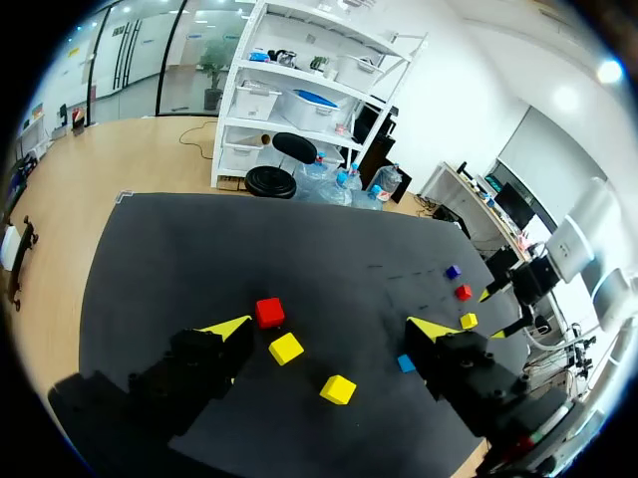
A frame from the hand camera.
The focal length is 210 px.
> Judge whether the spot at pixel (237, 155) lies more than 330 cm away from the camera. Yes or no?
no
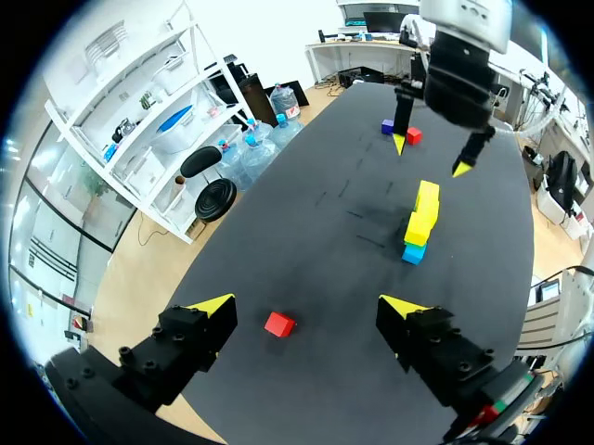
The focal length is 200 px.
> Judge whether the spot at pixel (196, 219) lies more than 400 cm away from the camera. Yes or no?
no
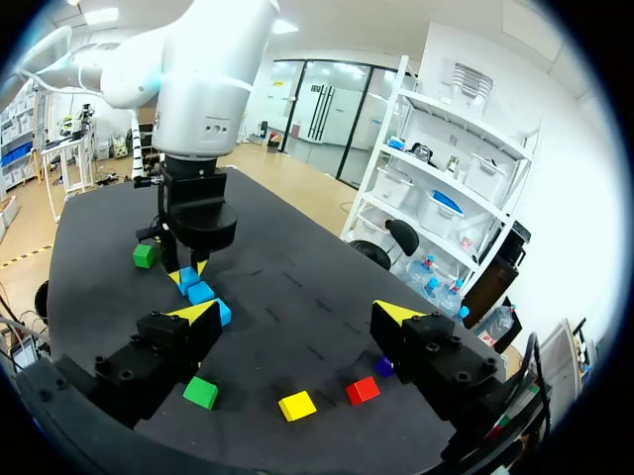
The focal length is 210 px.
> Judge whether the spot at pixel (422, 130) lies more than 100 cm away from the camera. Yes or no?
yes
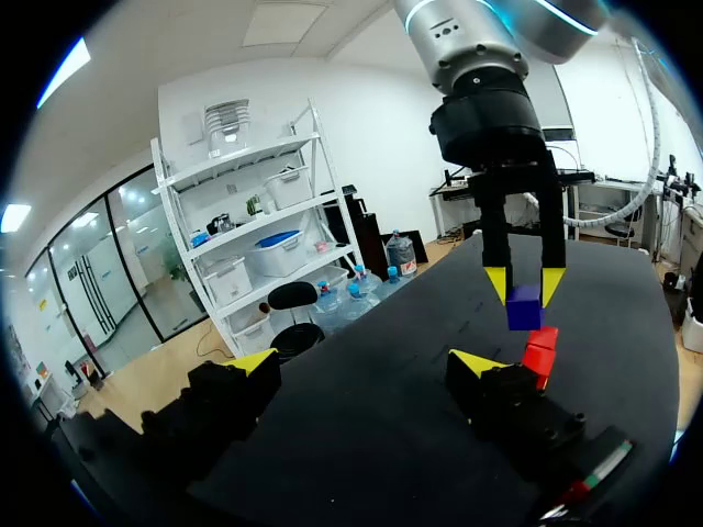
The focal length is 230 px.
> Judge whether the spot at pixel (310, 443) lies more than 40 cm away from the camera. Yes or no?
no
